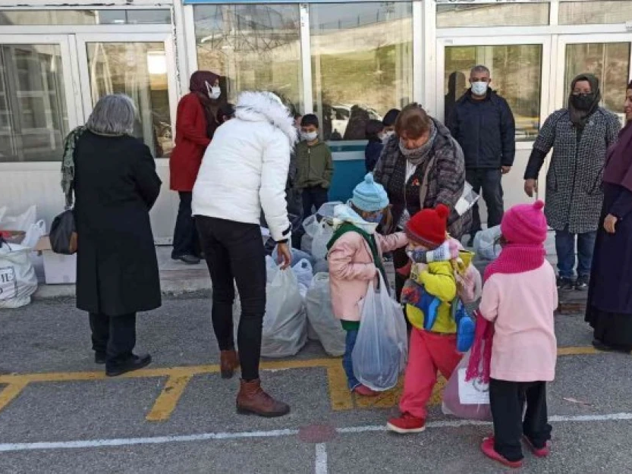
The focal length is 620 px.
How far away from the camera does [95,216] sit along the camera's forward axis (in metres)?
3.78

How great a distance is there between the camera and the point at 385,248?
3594 mm

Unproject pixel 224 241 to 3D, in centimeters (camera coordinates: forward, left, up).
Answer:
(327, 47, -2)

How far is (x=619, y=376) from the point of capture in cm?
366

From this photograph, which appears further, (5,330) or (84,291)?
(5,330)

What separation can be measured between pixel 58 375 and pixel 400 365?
2.19 metres

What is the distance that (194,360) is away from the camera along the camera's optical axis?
423 centimetres

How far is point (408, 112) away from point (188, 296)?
2.86 m

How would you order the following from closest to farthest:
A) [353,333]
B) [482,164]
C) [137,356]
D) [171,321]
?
[353,333] < [137,356] < [171,321] < [482,164]

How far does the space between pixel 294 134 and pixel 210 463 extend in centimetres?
169

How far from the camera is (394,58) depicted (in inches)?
277

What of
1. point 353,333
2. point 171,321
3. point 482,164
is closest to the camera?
point 353,333

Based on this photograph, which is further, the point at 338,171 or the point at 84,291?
the point at 338,171

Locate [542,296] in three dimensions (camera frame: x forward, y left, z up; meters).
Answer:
(2.68, -0.99, -0.26)

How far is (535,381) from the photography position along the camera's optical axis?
2.68 meters

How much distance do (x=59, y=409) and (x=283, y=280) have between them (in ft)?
4.93

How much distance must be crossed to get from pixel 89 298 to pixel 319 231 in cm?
200

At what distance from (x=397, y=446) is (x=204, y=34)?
5.20 metres

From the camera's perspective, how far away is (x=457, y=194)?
3814 mm

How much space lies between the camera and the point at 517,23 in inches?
266

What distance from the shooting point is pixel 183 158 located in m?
5.87

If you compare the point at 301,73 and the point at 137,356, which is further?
the point at 301,73

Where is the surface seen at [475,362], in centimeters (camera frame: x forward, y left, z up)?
(283, -73, -57)
